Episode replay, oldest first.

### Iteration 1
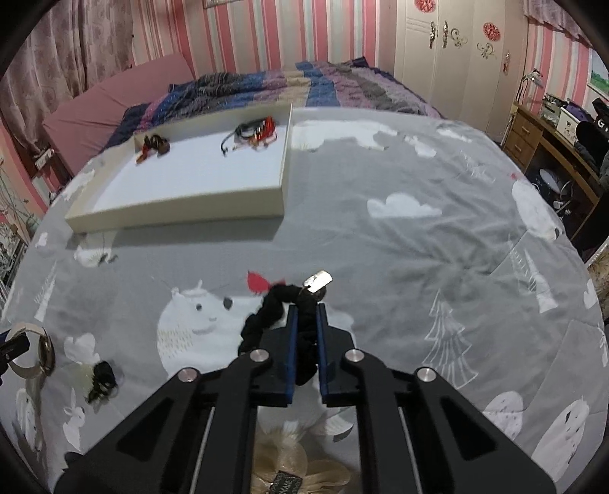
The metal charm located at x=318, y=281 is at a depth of 13.3 cm.
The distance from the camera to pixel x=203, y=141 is 33.4 cm.
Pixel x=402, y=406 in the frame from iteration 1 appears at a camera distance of 5.9 cm.

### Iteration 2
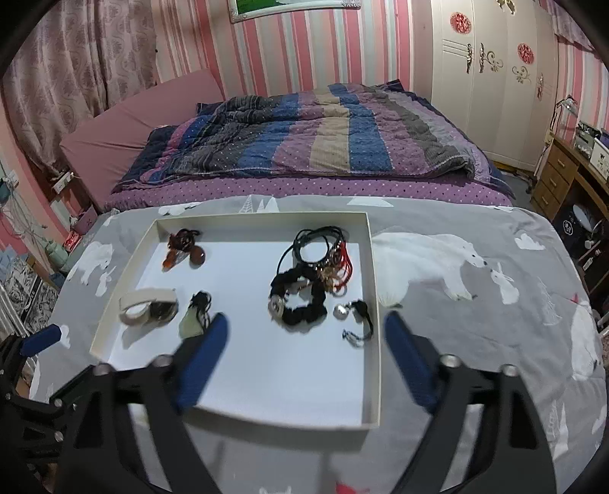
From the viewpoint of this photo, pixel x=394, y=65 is 176.9 cm away.
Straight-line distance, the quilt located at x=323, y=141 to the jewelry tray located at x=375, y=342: 98.2 cm.
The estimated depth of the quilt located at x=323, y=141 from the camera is 98.5 cm.
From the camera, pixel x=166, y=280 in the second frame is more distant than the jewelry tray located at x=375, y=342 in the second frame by 9.3 cm.
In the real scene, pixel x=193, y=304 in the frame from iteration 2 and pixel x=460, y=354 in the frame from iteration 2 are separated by 29.6 cm, point to point.
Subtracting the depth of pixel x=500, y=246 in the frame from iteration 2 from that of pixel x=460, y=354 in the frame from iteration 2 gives -7.5 cm.
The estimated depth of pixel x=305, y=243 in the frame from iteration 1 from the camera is 19.5 cm.
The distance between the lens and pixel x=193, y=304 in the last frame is 24.1 cm.
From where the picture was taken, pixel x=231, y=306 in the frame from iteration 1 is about 16.2 cm away.
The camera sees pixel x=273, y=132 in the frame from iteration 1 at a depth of 32.2 cm.
